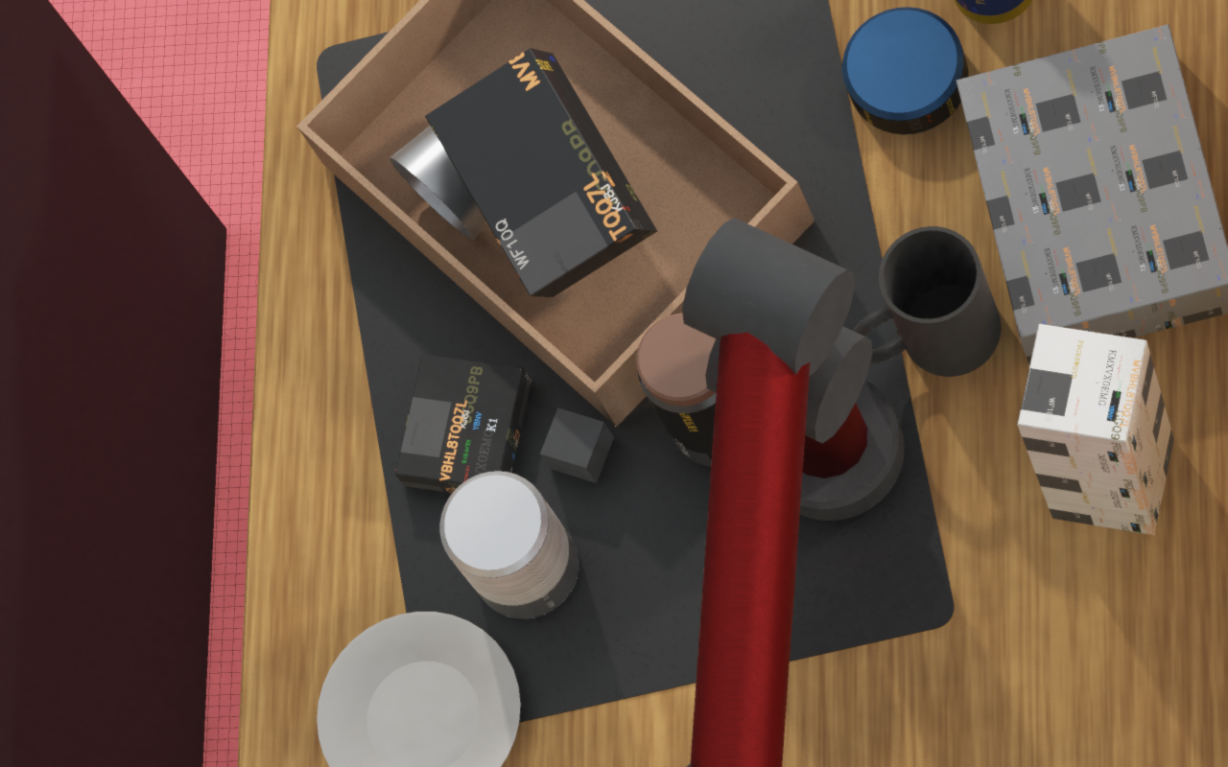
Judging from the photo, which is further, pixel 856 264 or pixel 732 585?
pixel 856 264

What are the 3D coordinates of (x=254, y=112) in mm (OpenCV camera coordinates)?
(-311, -234, 4079)

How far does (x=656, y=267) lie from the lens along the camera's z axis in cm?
329.1

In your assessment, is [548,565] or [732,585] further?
[548,565]

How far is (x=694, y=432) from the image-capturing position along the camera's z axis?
3163 mm

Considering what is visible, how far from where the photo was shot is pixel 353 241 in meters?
3.346

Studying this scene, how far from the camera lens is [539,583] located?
3170 millimetres

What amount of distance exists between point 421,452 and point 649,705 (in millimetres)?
239

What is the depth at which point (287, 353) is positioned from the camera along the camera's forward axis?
3330mm

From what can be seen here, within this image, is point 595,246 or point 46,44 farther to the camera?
point 46,44

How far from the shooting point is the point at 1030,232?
3.190 m

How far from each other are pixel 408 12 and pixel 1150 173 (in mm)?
535

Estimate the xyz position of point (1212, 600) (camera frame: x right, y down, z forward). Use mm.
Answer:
(398, 145, 3141)

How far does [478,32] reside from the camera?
337.6 centimetres

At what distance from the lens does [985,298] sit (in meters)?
3.156

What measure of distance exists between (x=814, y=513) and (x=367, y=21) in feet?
1.683

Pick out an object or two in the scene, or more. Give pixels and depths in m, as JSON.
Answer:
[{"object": "box", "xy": [1097, 429], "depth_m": 2.979}]

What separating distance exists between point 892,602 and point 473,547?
0.288 meters
